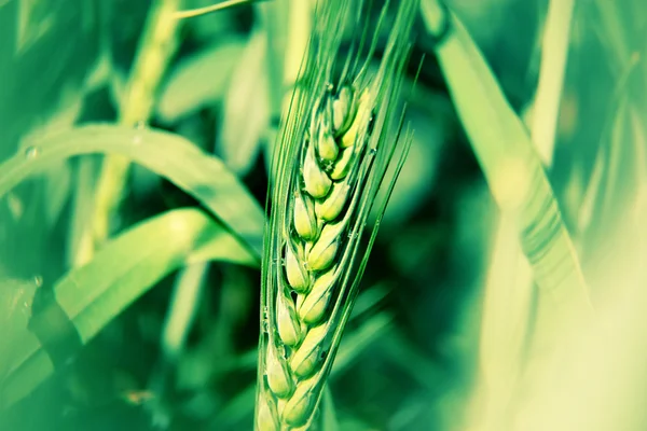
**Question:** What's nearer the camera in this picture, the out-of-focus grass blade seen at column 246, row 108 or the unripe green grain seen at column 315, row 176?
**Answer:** the unripe green grain

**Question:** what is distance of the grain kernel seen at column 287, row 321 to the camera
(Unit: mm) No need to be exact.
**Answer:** 165 mm

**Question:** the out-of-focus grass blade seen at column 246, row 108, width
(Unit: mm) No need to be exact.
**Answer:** 10 mm

